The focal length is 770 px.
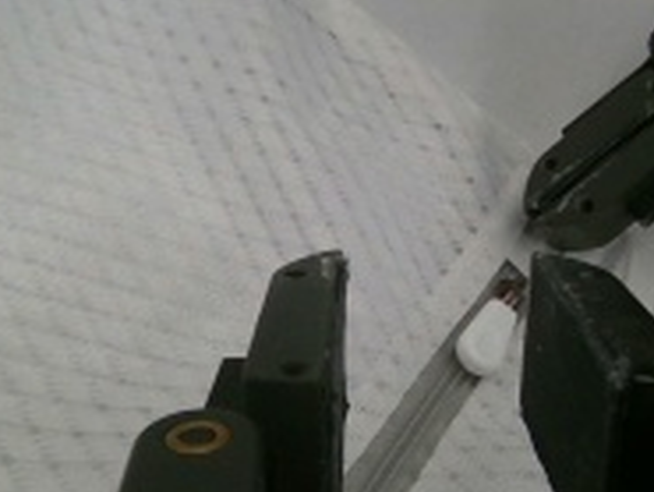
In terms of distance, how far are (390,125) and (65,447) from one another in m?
0.104

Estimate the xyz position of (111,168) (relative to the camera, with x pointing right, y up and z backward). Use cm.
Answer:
(-4.3, 1.5, -15.8)

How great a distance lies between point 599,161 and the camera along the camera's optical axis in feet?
0.558

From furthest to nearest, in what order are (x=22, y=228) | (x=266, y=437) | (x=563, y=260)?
(x=22, y=228), (x=563, y=260), (x=266, y=437)

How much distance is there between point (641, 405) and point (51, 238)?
0.112 m

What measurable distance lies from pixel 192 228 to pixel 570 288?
8.7 centimetres

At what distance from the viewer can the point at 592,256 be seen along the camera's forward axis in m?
0.189

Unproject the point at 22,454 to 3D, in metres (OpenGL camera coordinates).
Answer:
(-0.051, -0.035, -0.128)

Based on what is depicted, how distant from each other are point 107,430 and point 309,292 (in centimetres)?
5.9

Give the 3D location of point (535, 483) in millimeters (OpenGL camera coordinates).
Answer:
(44, -50, -156)

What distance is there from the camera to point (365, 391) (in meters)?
0.153

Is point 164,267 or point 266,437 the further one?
point 164,267

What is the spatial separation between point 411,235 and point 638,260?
64 millimetres

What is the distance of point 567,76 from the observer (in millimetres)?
217

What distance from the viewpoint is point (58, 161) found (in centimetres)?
15.4

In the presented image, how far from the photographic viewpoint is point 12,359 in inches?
5.30

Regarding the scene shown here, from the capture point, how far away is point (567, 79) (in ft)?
0.711

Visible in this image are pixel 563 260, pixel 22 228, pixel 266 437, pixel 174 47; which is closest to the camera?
pixel 266 437

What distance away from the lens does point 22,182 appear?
0.492 ft

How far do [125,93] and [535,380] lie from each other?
109mm

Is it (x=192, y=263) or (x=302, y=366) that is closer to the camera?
(x=302, y=366)

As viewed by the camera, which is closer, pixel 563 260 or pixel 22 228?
pixel 563 260

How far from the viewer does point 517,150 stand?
19.7 cm
